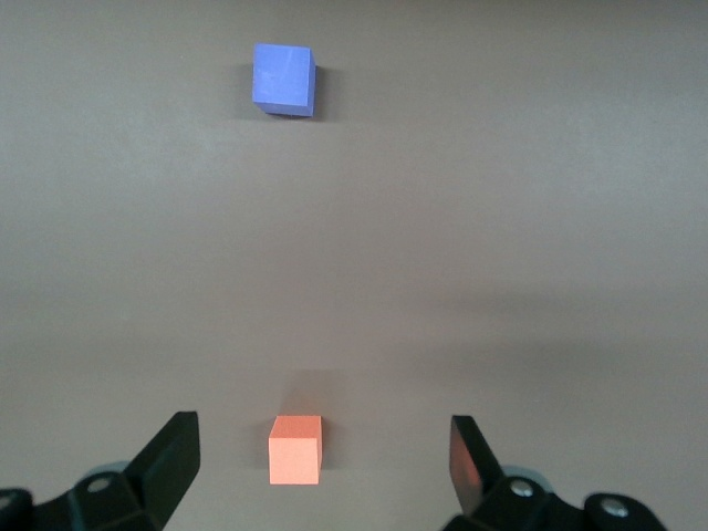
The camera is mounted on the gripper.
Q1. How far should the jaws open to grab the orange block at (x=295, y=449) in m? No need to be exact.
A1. 0.07

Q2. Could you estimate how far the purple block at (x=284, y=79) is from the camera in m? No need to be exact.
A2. 0.46

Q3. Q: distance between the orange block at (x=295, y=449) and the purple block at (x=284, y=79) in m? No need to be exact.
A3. 0.43

